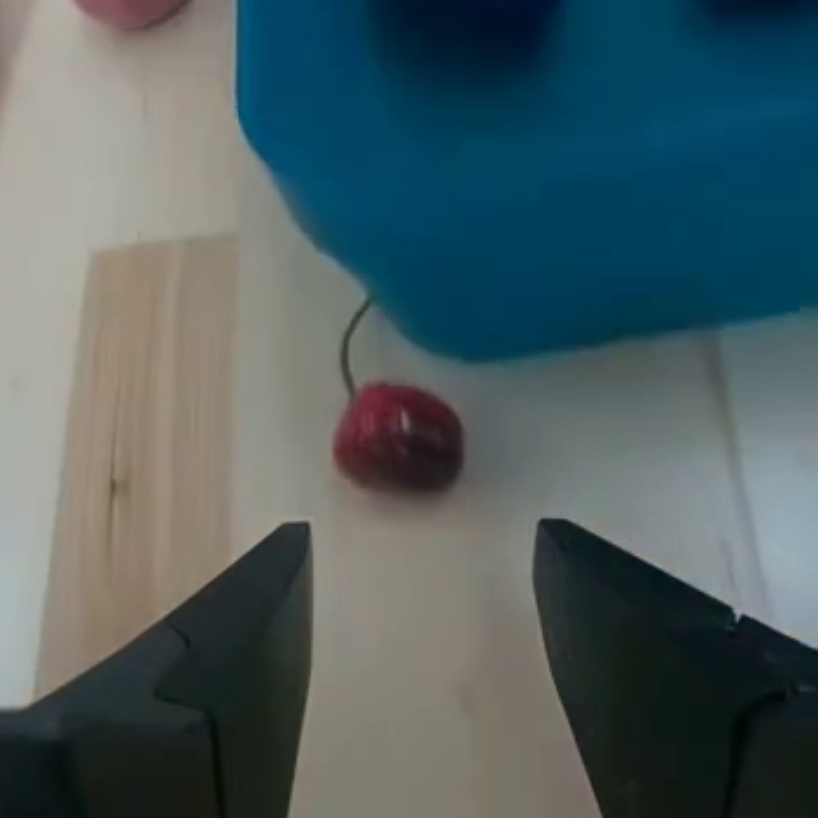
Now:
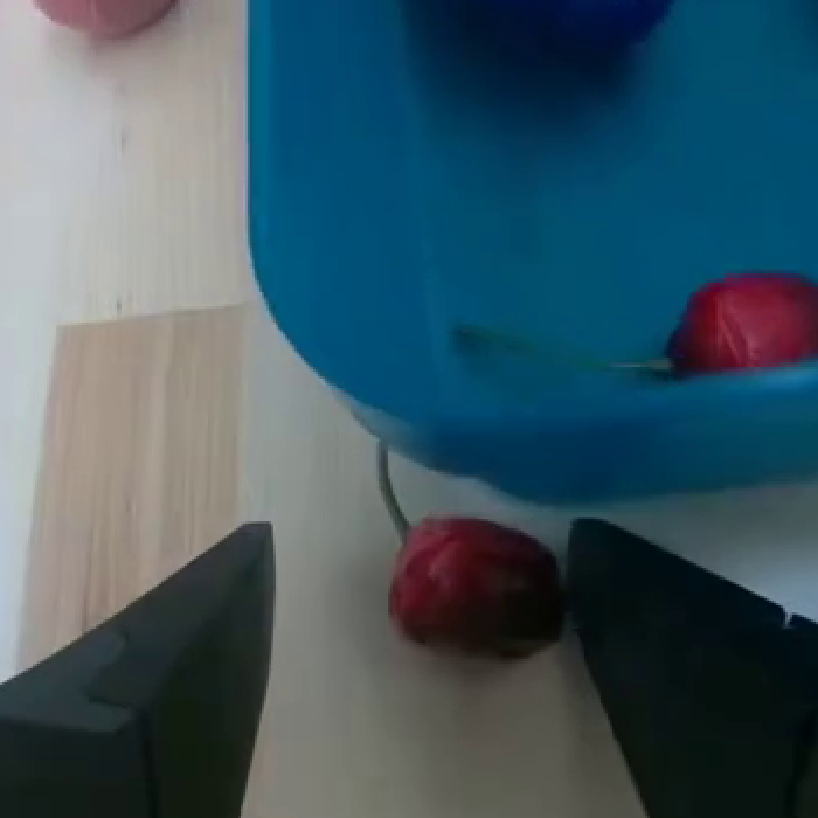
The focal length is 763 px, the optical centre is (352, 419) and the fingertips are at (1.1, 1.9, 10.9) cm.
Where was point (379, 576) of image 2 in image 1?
[336, 432]
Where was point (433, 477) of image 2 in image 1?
[379, 356]
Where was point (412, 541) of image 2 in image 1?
[358, 403]
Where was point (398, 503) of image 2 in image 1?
[350, 371]
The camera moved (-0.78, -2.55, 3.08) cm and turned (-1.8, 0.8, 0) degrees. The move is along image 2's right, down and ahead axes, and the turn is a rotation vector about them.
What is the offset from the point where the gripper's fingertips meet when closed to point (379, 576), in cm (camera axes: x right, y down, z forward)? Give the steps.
Same point in image 1: (336, 432)
Lens distortion: small
Corrected for the turn = (336, 432) rotated by (1.8, -0.8, 0) degrees = (325, 408)
Disparity in y = 408 - 576 = -168 px
Pixels from centre = 408 - 419 = -11 px
Depth = (focal length * move down - pixels from centre * move ahead) / disparity = (763 * (-2.55) - (-11) * 3.08) / (-168) = (-1945.65 - (-33.88)) / (-168) = -1911.77 / (-168) = 11.4 cm
Right of the camera = (x - centre x) * depth / focal length = (379 - 352) * 11.4 / 763 = 0.4 cm
Down from the camera = (y - centre y) * depth / focal length = (576 - 419) * 11.4 / 763 = 2.3 cm
From the fingertips = (right, down, depth) - fingertips = (0.4, 2.3, 11.4) - (1.1, 1.9, 10.9) = (-0.7, 0.4, 0.5) cm
Between the fingers? yes
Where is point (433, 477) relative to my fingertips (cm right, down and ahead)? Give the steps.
Same point in image 1: (379, 356)
Lens distortion: small
Corrected for the turn = (379, 356) rotated by (1.8, -0.8, 0) degrees = (368, 332)
Disparity in y = 332 - 477 = -145 px
Pixels from centre = 332 - 419 = -87 px
Depth = (focal length * move down - pixels from centre * move ahead) / disparity = (763 * (-2.55) - (-87) * 3.08) / (-145) = (-1945.65 - (-267.96)) / (-145) = -1677.69 / (-145) = 11.6 cm
Right of the camera = (x - centre x) * depth / focal length = (433 - 352) * 11.6 / 763 = 1.2 cm
Down from the camera = (y - centre y) * depth / focal length = (477 - 419) * 11.6 / 763 = 0.9 cm
From the fingertips = (right, down, depth) - fingertips = (1.2, 0.9, 11.6) - (1.1, 1.9, 10.9) = (0.1, -1.0, 0.7) cm
Between the fingers? maybe
